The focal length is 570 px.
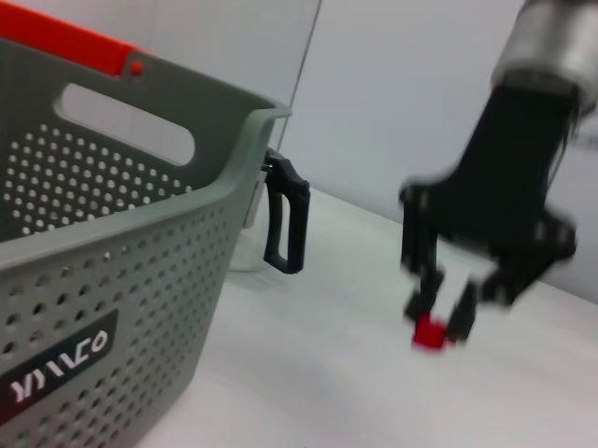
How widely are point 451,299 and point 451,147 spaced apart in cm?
29.6

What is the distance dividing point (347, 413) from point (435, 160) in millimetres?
566

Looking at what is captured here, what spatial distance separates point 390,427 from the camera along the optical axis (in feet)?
1.31

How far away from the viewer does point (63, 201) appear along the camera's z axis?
1.350ft

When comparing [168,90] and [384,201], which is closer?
[168,90]

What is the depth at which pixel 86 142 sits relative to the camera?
1.309 ft

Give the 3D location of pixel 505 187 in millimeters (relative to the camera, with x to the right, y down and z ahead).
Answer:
(120, -23, 325)

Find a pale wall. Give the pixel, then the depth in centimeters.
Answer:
(420, 75), 86.0 centimeters

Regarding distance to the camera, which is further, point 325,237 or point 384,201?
point 384,201

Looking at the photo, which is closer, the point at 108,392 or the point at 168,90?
the point at 108,392

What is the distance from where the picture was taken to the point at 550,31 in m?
0.32

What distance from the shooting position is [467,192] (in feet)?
1.09

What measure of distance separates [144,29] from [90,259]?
17.25 inches

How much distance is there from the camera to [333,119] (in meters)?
0.92

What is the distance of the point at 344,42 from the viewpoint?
2.907ft

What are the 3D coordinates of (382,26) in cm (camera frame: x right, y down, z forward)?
(13.5, -30.3, 86.2)

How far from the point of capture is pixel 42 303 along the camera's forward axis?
0.594 feet

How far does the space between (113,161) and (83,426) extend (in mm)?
207
